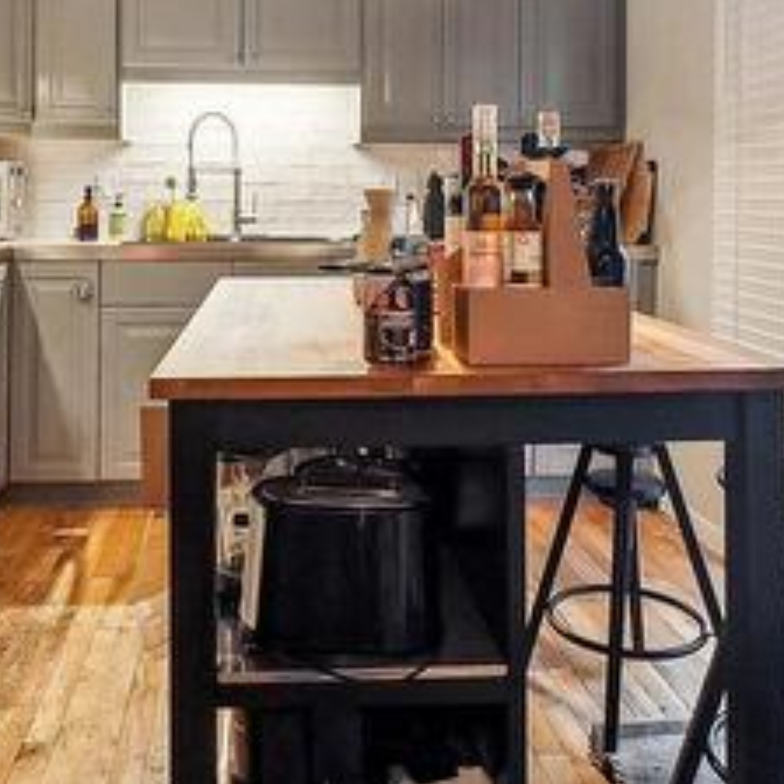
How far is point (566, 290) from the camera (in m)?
1.361
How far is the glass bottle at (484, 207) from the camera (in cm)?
141.5
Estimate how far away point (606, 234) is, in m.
1.454
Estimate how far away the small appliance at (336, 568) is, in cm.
140.6
